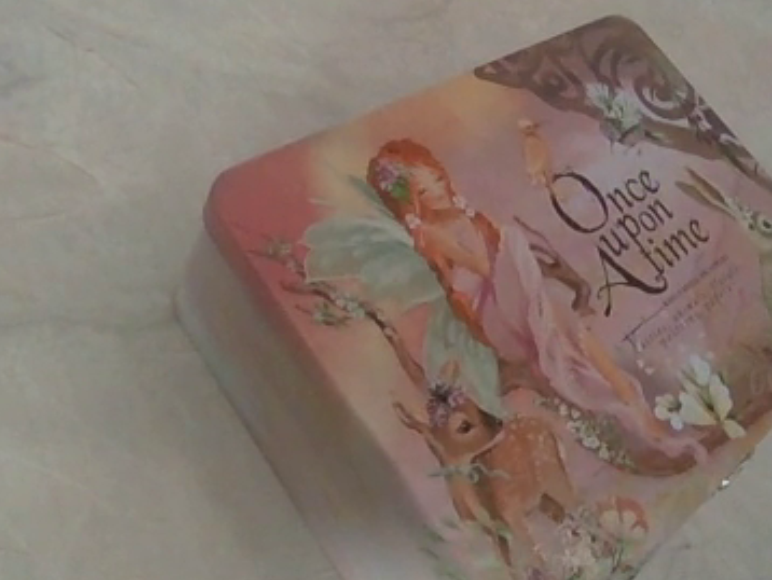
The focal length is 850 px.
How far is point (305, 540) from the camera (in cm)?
31.5
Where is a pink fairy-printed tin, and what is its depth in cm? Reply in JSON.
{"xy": [527, 346], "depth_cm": 28.8}
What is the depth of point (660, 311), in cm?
32.1
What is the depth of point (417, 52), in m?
0.467
